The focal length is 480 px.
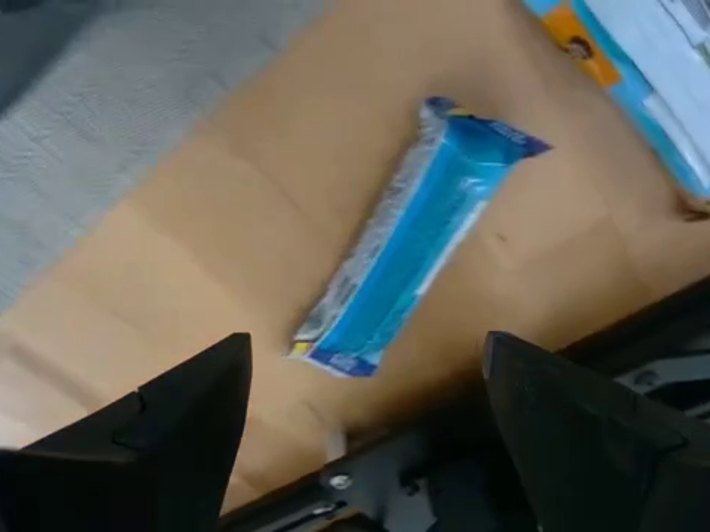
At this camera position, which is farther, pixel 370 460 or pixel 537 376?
pixel 370 460

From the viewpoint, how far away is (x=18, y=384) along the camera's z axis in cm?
22.5

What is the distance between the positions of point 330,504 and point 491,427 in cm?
9.1

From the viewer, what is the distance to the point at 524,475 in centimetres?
9.0

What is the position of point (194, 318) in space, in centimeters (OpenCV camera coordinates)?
(-7.1, 2.3, 20.9)

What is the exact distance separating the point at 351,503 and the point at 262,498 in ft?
0.17

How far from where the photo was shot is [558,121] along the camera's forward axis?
0.17 metres

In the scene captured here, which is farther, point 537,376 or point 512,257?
point 512,257

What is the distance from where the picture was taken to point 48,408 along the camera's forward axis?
0.773 feet

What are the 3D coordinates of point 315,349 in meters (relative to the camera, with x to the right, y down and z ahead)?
(-0.018, 0.037, 0.210)

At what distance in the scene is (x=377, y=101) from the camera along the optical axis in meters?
0.16

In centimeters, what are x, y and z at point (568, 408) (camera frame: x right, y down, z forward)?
(3.2, 2.2, 7.4)

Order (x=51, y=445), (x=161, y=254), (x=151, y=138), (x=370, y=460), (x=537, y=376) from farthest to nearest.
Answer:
1. (x=370, y=460)
2. (x=161, y=254)
3. (x=151, y=138)
4. (x=537, y=376)
5. (x=51, y=445)

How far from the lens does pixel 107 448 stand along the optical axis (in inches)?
2.24

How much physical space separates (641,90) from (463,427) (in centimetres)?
15.1

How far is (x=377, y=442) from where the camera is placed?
0.749ft

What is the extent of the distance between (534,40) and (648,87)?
0.123 ft

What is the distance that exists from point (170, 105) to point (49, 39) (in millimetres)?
40

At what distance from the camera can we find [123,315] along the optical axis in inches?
8.10

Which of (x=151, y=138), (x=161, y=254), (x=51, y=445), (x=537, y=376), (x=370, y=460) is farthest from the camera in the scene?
(x=370, y=460)

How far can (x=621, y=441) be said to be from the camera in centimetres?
6.3

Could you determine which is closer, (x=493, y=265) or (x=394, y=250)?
(x=394, y=250)
